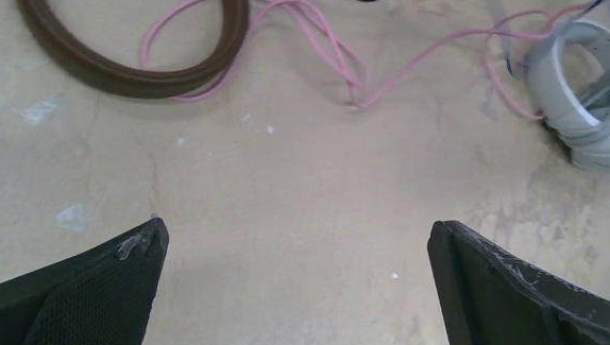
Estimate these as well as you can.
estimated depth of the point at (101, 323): 11cm
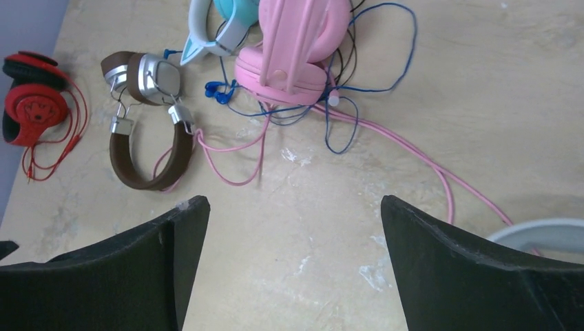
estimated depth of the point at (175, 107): 42cm
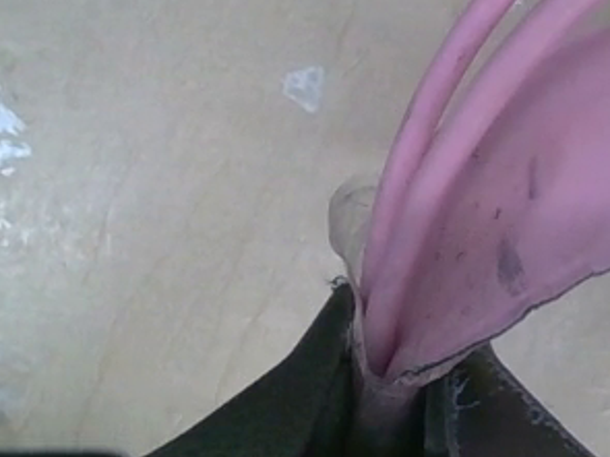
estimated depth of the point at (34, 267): 35cm
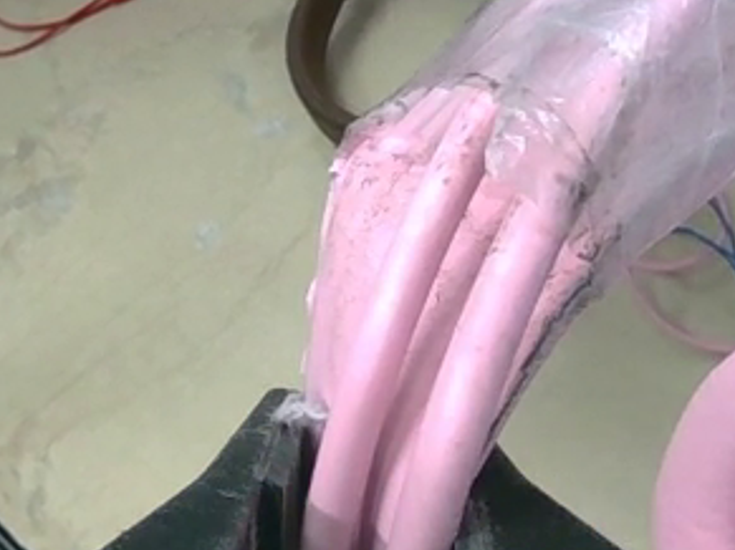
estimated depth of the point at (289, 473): 11cm
